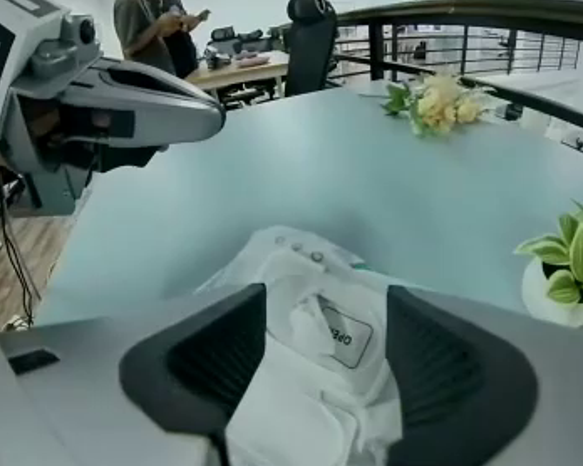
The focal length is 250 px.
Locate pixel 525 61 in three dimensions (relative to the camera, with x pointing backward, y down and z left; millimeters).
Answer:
(-2631, -2826, -4145)

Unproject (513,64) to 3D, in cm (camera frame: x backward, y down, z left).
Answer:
(-267.1, -269.2, -379.9)

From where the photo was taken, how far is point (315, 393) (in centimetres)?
13.6

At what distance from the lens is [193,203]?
1.063 ft

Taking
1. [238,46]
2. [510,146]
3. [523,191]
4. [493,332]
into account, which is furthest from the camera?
[238,46]

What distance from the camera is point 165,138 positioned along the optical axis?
151 mm

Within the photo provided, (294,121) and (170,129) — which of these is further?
(294,121)

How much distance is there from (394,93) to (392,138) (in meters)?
0.13

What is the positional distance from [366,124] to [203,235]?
1.147 ft

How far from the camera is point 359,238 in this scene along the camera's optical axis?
0.24 meters

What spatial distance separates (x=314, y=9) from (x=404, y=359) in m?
1.24

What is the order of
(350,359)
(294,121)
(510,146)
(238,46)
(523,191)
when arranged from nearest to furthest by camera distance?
(350,359), (523,191), (510,146), (294,121), (238,46)

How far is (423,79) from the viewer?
409 mm

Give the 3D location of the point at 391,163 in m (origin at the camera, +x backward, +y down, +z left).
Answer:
(-0.324, -0.093, -0.138)

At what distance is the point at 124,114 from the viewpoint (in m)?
0.13

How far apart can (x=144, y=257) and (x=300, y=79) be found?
1.18 meters

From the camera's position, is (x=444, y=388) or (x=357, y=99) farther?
(x=357, y=99)

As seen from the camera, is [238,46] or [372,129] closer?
[372,129]

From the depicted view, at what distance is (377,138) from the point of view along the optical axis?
38.4cm

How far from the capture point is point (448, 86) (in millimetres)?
337

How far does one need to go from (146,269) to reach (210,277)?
0.07 m

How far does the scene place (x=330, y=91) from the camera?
63.8 cm

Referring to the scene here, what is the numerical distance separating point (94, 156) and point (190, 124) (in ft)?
0.33
